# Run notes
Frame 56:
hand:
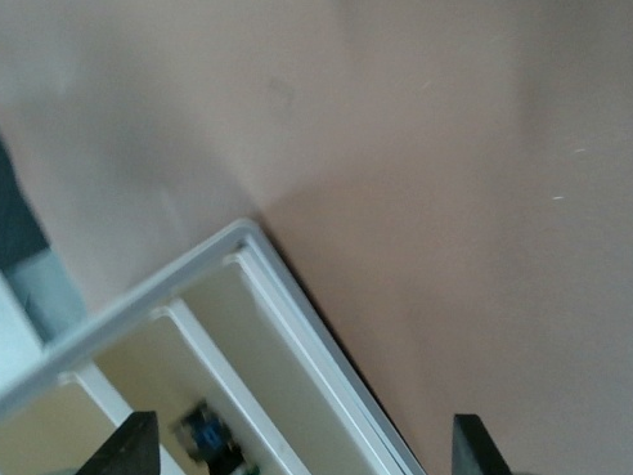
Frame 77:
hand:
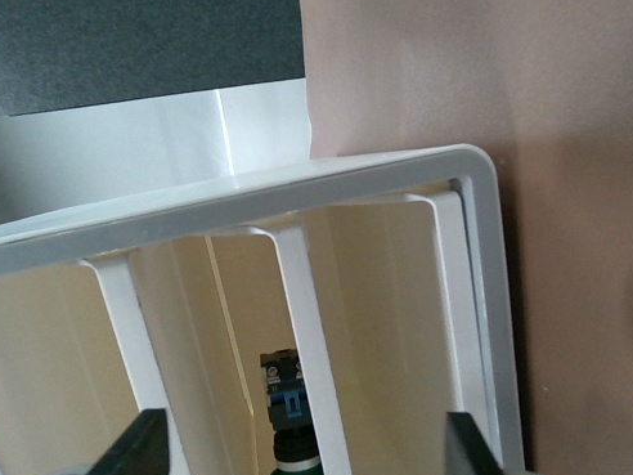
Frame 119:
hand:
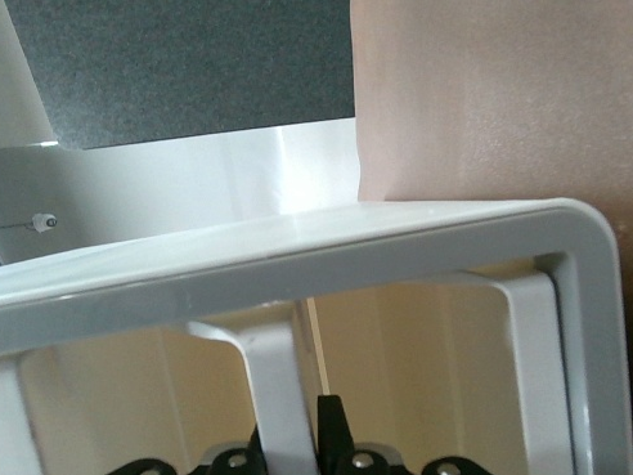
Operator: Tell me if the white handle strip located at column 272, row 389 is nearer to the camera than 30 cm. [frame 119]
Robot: yes
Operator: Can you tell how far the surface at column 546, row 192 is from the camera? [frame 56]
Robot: 23.7 cm
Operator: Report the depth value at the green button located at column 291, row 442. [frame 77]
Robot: 28.8 cm
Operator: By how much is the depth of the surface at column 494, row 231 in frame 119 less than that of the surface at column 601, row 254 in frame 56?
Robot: 11.8 cm
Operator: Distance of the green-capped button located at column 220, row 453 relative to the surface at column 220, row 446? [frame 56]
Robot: 0.6 cm
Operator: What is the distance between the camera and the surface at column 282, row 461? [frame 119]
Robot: 12.2 cm
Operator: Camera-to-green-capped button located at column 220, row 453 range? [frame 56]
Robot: 39.5 cm
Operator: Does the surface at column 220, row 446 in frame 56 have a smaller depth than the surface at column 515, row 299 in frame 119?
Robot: no
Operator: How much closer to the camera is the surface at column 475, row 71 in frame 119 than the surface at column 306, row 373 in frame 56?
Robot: 18.9 cm
